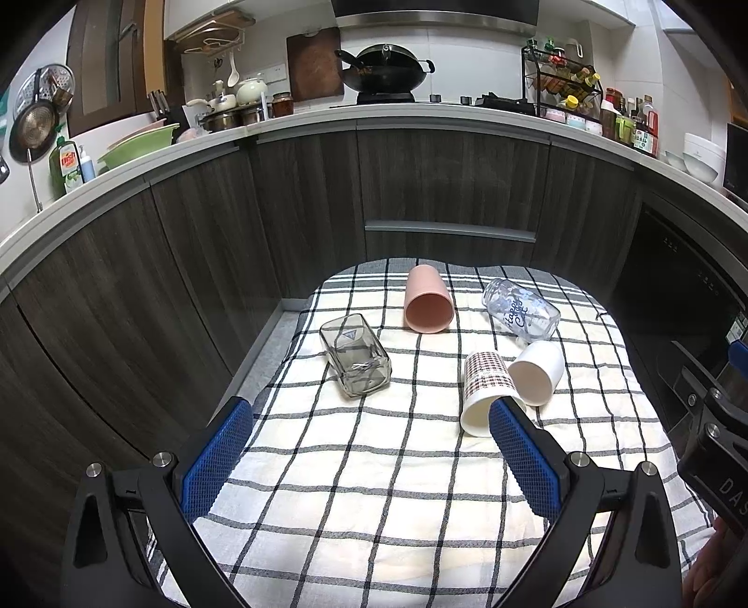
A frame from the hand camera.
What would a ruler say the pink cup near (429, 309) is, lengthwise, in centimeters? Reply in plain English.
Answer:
The physical length of the pink cup near (429, 309) comes to roughly 11.3 centimeters.
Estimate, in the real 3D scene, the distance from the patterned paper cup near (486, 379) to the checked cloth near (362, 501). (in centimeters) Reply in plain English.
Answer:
The distance of the patterned paper cup near (486, 379) from the checked cloth near (362, 501) is about 18.4 centimeters.
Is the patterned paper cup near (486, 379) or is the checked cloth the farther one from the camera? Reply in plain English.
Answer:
Comparing the patterned paper cup near (486, 379) with the checked cloth, the object at greater depth is the patterned paper cup.
